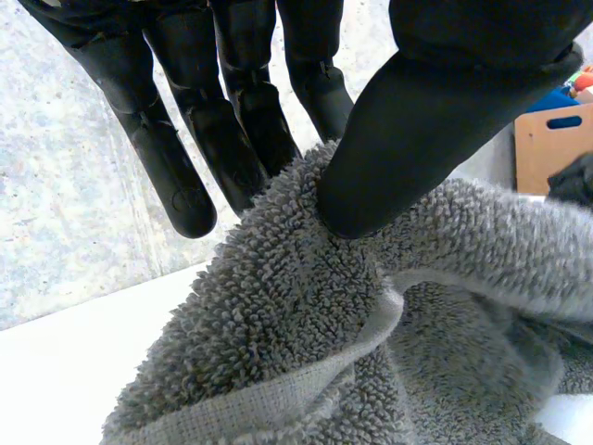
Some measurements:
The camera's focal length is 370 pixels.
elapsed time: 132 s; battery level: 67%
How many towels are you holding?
You can see me holding one towel.

Find the difference in distance from the camera, the wooden box near 555,140 versus the spot at pixel 82,413. Measure in millimetres.
743

Q: distance between the spot at pixel 68,211 and the wooden box near 555,140 in millimetres?
1227

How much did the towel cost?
Can't tell from the photo

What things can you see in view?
Black robot fingers, grey towel, white surface, mottled grey surface, brown box

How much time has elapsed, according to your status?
The elapsed time is 132 s.

Calculate the distance from the spot at pixel 13,140 to the spot at pixel 40,215. Measure in millimetres.
108

